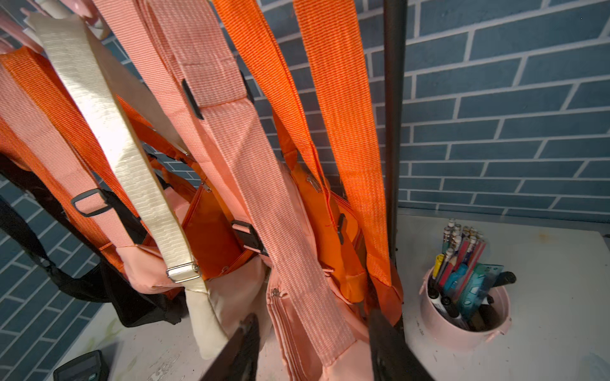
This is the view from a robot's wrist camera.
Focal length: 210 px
Q: how far should the hand go to the side and up or down to be in front of the strap near (87, 82)
A: Left: 7.8 in; up: 3.5 in
Q: Alignment to the pink bucket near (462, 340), two components please: lateral and vertical.
A: Right: 8.2 in; down: 8.1 in
Q: How much more forward travel do the fingers need to be level with the strap near (87, 82)?
A: Roughly 5.8 in
